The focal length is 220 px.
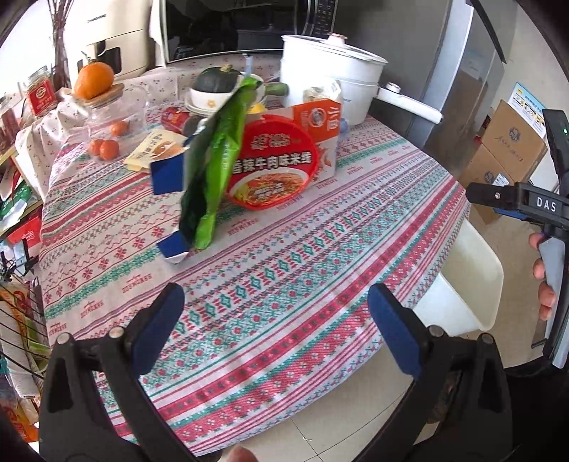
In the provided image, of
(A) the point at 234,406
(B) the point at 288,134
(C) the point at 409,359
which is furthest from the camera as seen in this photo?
(B) the point at 288,134

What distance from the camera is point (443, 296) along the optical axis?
0.29 m

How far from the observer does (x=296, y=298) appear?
0.21 metres

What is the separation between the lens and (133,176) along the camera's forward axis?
0.29 metres

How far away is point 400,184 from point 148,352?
1.315 ft

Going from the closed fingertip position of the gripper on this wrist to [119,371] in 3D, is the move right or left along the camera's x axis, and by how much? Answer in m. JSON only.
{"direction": "left", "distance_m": 0.049}

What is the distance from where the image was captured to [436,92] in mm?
396

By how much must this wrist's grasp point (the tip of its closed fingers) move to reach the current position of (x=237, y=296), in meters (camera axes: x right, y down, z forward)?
(-0.038, 0.037, 0.076)

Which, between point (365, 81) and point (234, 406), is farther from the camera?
point (365, 81)

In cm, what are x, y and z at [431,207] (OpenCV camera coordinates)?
(27.5, -2.8, 31.1)

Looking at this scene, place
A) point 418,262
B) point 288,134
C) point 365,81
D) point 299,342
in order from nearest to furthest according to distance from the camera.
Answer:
point 299,342
point 288,134
point 418,262
point 365,81

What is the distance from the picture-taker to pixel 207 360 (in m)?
0.16

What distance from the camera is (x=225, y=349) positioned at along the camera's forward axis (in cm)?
17.2

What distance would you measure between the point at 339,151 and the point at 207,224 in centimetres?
28.2

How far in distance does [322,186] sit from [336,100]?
127 millimetres

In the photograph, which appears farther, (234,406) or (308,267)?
(308,267)

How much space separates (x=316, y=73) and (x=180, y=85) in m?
0.33

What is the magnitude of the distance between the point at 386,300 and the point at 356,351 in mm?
135

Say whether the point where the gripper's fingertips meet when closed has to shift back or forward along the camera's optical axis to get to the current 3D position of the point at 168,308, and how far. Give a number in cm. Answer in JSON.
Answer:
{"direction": "back", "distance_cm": 4.5}

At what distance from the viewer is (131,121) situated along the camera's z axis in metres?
0.37

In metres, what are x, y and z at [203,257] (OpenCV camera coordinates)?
(-0.078, 0.037, 0.228)

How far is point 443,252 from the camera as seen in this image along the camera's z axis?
0.26 m

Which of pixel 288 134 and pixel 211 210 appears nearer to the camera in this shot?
pixel 211 210

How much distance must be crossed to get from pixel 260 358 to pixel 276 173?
0.626 ft

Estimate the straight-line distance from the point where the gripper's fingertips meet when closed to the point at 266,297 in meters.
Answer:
0.09

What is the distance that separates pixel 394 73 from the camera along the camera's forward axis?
0.48 meters

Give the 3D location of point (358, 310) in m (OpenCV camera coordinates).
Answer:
(0.087, 0.091, 0.206)
